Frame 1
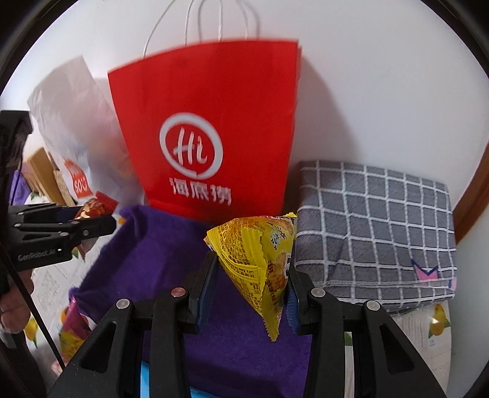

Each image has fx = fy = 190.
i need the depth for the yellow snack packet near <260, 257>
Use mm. 83
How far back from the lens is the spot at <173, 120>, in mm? 177
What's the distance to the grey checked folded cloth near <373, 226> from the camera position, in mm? 234
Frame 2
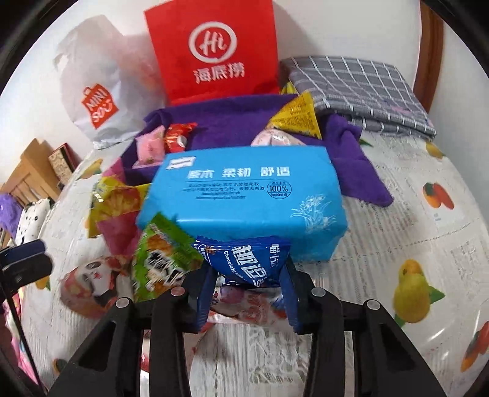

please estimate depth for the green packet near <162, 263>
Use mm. 116
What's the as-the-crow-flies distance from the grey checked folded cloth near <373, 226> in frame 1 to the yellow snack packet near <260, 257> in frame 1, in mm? 234
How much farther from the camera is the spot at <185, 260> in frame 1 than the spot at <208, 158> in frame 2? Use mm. 109
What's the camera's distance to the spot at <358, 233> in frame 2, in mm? 160
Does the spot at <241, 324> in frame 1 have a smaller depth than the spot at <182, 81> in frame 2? yes
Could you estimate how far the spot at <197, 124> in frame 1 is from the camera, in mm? 176
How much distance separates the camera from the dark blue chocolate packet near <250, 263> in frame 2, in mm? 90
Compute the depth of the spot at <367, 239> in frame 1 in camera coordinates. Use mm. 222
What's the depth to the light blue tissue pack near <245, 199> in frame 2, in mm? 123
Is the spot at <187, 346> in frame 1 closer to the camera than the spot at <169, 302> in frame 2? no
